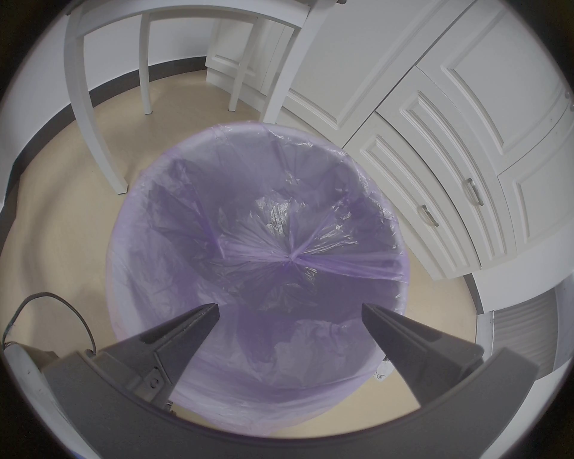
Tell me how far into the scene the point at (395, 134) sits, measured from the camera.
Options: 245mm | 359mm | 167mm
Answer:
359mm
Tell me how far into the scene the point at (425, 217) sits, measured from the camera.
Options: 4172mm | 455mm | 1994mm | 953mm
Answer:
455mm
Tell me how far into the scene the point at (414, 226) sits, measured from the camera.
Options: 771mm | 505mm | 1176mm | 331mm
Answer:
505mm
Tell me how far into the scene the point at (322, 134) sits, measured from the camera.
Options: 817mm | 495mm | 1350mm
Answer:
495mm
Tell me how far into the scene the point at (372, 160) sits, measured from the camera.
Options: 183mm | 462mm | 734mm | 291mm
Answer:
462mm
